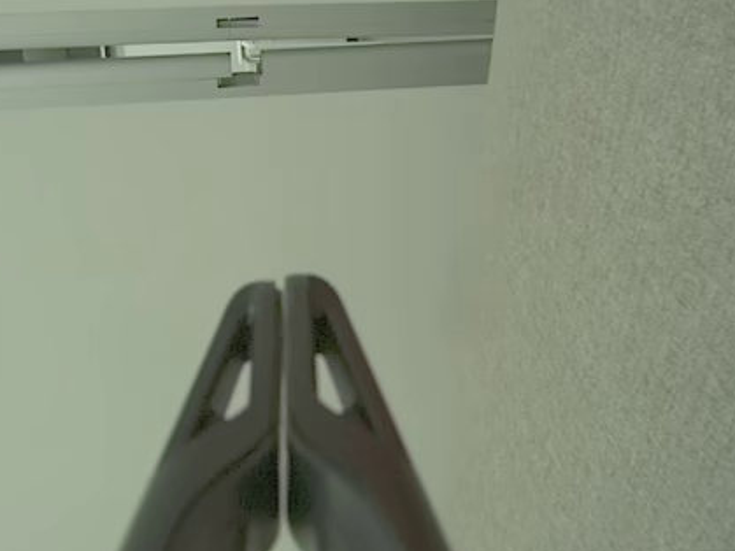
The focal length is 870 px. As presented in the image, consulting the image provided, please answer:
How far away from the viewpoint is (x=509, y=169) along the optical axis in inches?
15.57

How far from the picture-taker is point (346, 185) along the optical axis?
2.655 feet

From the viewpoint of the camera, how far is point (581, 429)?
320mm

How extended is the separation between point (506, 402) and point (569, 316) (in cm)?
9.0

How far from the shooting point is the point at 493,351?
1.384 feet

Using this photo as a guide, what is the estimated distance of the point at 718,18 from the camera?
0.744 feet

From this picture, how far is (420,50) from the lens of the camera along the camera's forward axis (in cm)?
74.4

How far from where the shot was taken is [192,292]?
0.852 meters

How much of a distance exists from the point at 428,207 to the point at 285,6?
0.241 m

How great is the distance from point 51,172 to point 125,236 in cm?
9.3

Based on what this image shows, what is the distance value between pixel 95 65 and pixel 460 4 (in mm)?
309

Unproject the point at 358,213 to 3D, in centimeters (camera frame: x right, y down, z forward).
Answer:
(-0.9, -5.9, 83.0)

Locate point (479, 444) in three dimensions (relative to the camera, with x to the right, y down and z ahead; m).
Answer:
(0.055, 0.086, 0.456)

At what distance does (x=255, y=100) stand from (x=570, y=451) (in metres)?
0.498

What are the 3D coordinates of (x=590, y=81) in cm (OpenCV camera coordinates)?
(7.4, -6.6, 30.3)

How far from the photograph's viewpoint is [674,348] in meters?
0.258

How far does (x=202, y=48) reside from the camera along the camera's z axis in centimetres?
71.2
